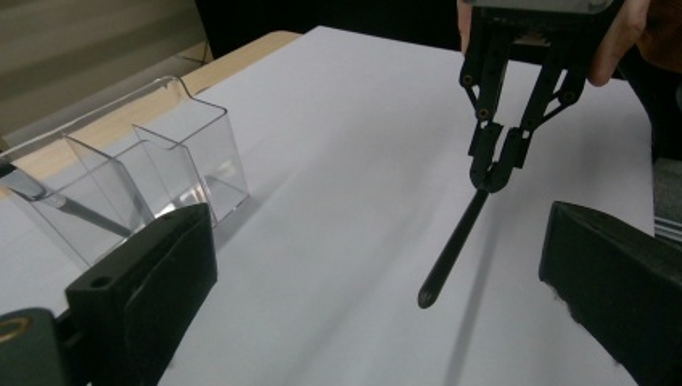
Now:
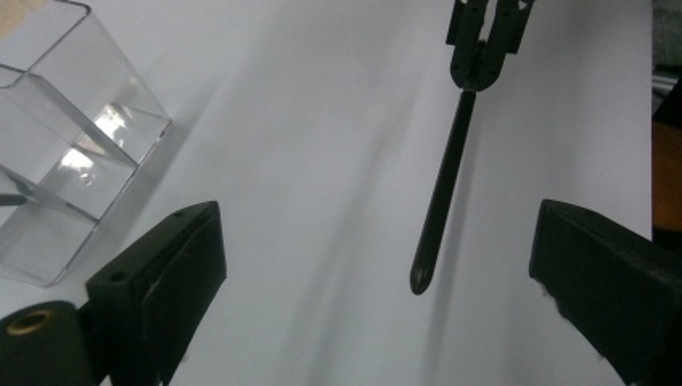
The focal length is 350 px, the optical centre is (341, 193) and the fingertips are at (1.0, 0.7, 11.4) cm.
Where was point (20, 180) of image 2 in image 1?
[136, 217]
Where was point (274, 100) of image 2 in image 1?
[329, 191]
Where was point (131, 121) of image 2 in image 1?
[217, 191]
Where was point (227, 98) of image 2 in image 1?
[294, 185]
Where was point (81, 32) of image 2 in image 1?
[216, 125]
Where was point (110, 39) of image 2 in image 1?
[229, 131]
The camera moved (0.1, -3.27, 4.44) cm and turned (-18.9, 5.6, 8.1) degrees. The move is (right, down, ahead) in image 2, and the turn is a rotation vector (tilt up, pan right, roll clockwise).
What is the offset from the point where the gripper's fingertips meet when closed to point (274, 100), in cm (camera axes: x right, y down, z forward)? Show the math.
Same point in image 1: (329, 191)
Lens distortion: small
Corrected for the turn = (329, 191) rotated by (18.9, -5.6, -8.1) degrees = (284, 75)
Disparity in y = 75 - 100 = -25 px
Pixels from centre = 75 - 193 = -118 px
Depth = (focal length * move down - pixels from centre * move ahead) / disparity = (350 * (-3.27) - (-118) * 4.44) / (-25) = (-1144.5 - (-523.92)) / (-25) = -620.58 / (-25) = 24.8 cm
Right of the camera = (x - centre x) * depth / focal length = (274 - 341) * 24.8 / 350 = -4.7 cm
Down from the camera = (y - centre y) * depth / focal length = (100 - 193) * 24.8 / 350 = -6.6 cm
From the fingertips = (right, down, depth) - fingertips = (-4.7, -6.6, 24.8) - (1.0, 0.7, 11.4) = (-5.7, -7.3, 13.4) cm
Between the fingers? no
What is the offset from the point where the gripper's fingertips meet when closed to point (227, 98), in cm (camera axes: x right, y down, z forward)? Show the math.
Same point in image 1: (294, 185)
Lens distortion: small
Corrected for the turn = (294, 185) rotated by (18.9, -5.6, -8.1) degrees = (245, 73)
Disparity in y = 73 - 98 = -25 px
Pixels from centre = 73 - 193 = -120 px
Depth = (focal length * move down - pixels from centre * move ahead) / disparity = (350 * (-3.27) - (-120) * 4.44) / (-25) = (-1144.5 - (-532.8)) / (-25) = -611.7 / (-25) = 24.5 cm
Right of the camera = (x - centre x) * depth / focal length = (227 - 341) * 24.5 / 350 = -8.0 cm
Down from the camera = (y - centre y) * depth / focal length = (98 - 193) * 24.5 / 350 = -6.7 cm
From the fingertips = (right, down, depth) - fingertips = (-8.0, -6.7, 24.5) - (1.0, 0.7, 11.4) = (-9.0, -7.4, 13.1) cm
Between the fingers? no
